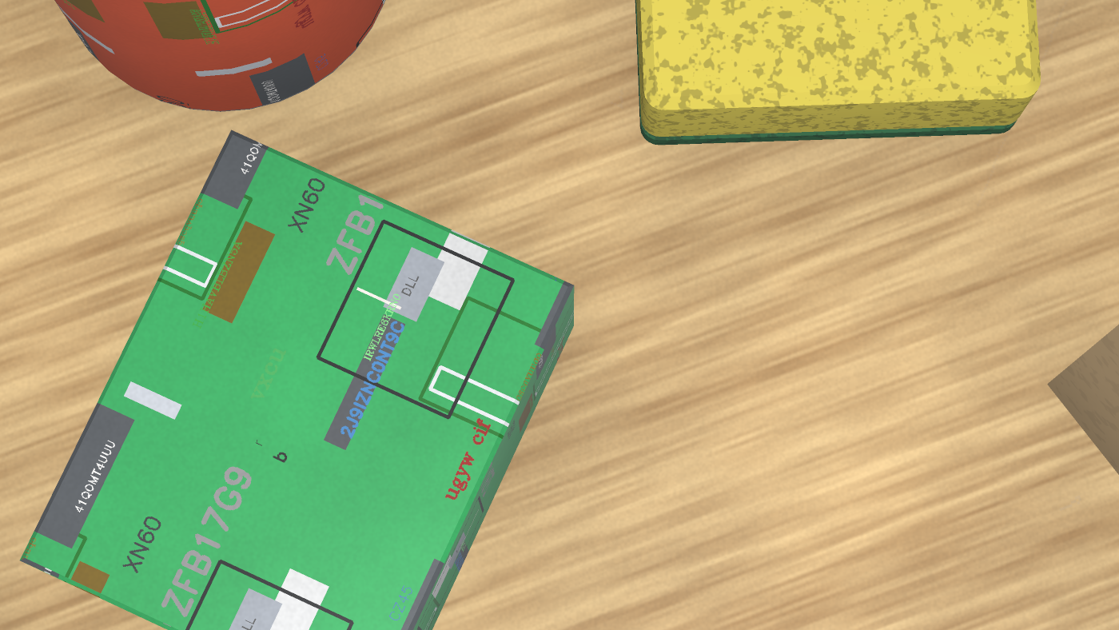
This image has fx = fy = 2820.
Checking: how far is the box at pixel column 304, row 412 from the point at column 269, row 508 in inches? Leave out the unit. -> 0.7
From the camera, how far is the box at pixel column 304, row 412 in inches? Leave out the unit. -> 19.0
What depth does the camera see the point at column 954, row 601 at in inches? Leave out the unit. -> 20.6
distance the point at column 120, row 1 and the point at column 326, row 389
Use inches. Leave out the unit. -> 2.9
how far between the point at column 350, row 560 and the point at column 206, row 500
Use inches. Leave out the unit. -> 1.1
Guess how far the point at column 326, row 389 is from the lens. Use inches. Leave out the unit. -> 19.0
